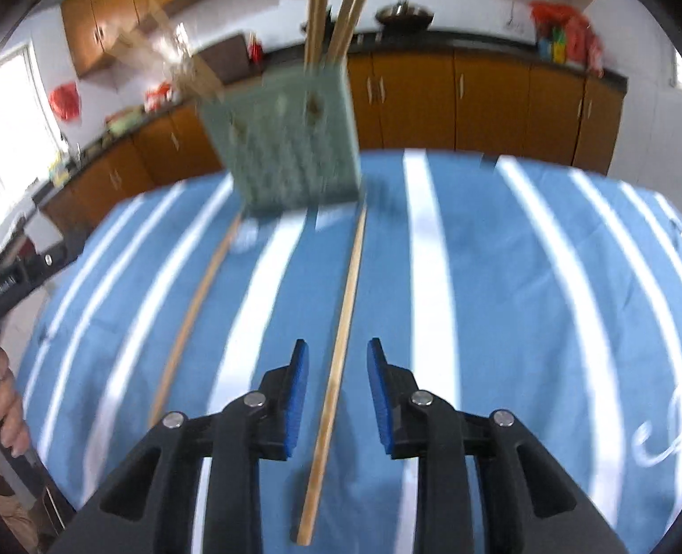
Tell me how far into the scene the surface at (329, 74) sits, measured from the camera.
171mm

depth from camera for the surface at (377, 177)
306mm

Estimate depth: the surface at (363, 146).
1300mm

What is the distance between the camera and the surface at (140, 348)?
198mm

